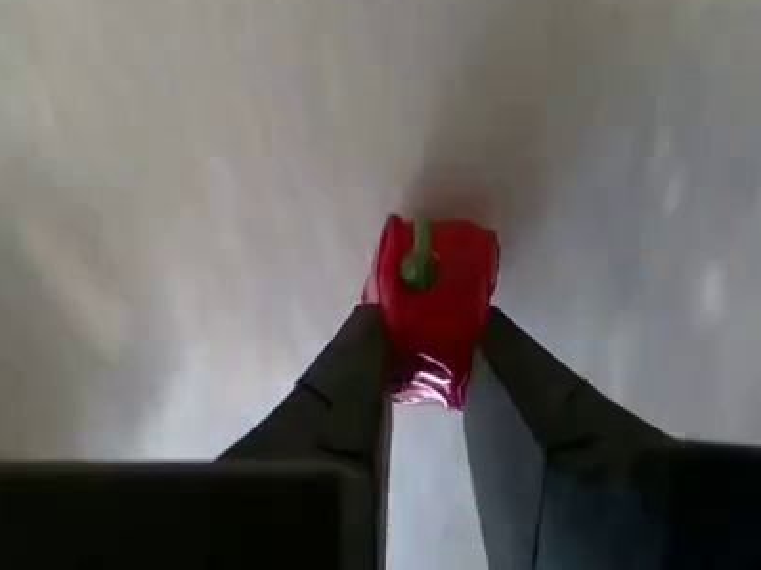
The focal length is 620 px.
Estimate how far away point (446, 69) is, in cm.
10.2
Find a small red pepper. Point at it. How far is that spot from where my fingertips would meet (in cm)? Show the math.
Where the fingertips would meet: at (425, 339), depth ~ 11.0 cm
Small red pepper: at (429, 297), depth ~ 9.7 cm
Ahead = object depth - fingertip depth = 9.7 - 11.0 = -1.3 cm
Right of the fingertips ~ -0.1 cm
Down from the fingertips ~ -0.9 cm
Total distance = sqrt(ahead**2 + right**2 + down**2) = sqrt((-1.3)**2 + (-0.1)**2 + (-0.9)**2) = 1.6 cm
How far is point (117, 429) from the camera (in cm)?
16.7
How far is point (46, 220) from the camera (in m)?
0.133
